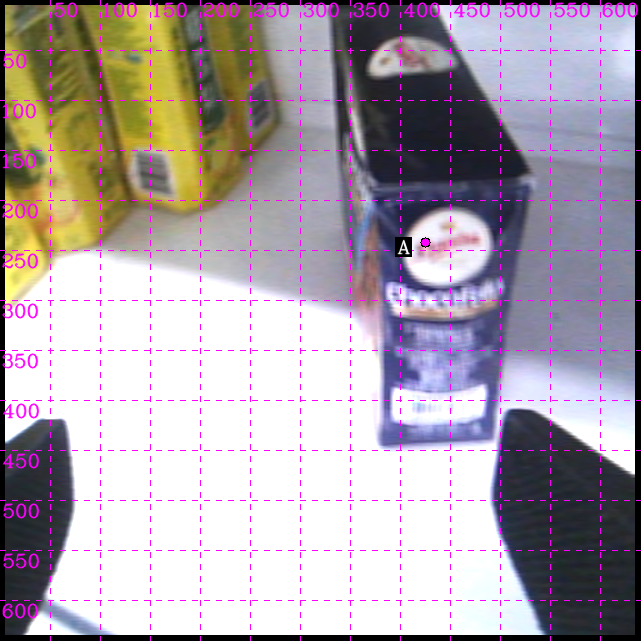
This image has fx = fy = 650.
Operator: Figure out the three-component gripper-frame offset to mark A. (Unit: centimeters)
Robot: 3.9 to the right, 2.3 up, 6.6 forward
